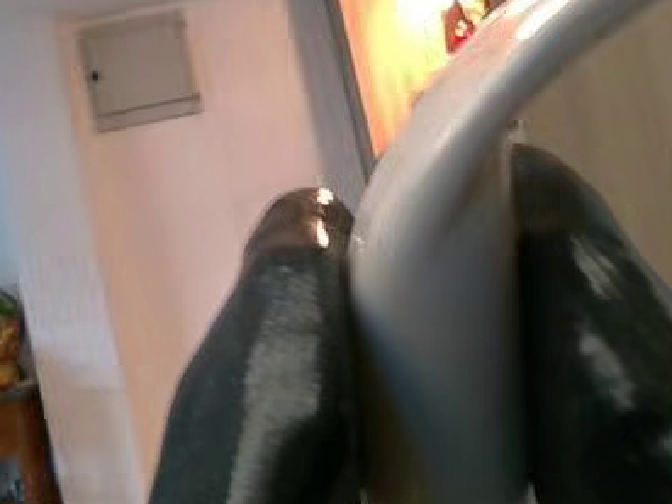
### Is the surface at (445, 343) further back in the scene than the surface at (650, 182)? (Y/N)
N

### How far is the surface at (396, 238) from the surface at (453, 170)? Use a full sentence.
The 3D distance between the surface at (396, 238) and the surface at (453, 170) comes to 0.9 cm.

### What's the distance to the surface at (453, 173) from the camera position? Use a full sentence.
In this image, the depth of the surface at (453, 173) is roughly 6.5 cm.

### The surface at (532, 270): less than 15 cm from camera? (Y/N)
Y

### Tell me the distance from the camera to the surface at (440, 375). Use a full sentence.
The estimated depth of the surface at (440, 375) from the camera is 6.8 cm.

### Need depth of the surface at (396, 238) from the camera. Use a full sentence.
Relative to the camera, the surface at (396, 238) sits at a depth of 6.6 cm.

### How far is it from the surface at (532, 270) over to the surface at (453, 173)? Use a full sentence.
Between the surface at (532, 270) and the surface at (453, 173), the distance is 1.3 cm.

